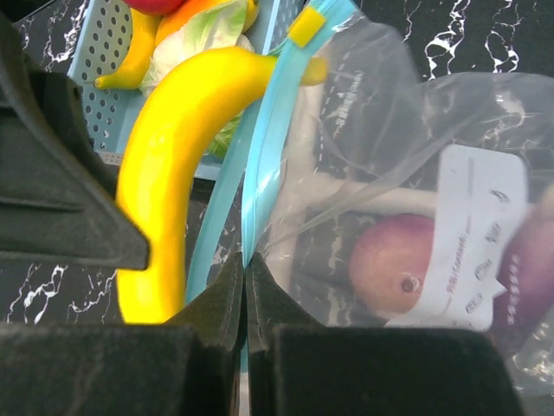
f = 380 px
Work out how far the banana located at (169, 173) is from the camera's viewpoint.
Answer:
163 mm
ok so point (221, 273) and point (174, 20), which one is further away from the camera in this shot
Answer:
Point (174, 20)
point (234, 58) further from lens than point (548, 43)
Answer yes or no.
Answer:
No
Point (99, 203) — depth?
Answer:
154 mm
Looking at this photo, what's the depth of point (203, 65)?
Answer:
168 mm
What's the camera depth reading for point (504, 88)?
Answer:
322 mm
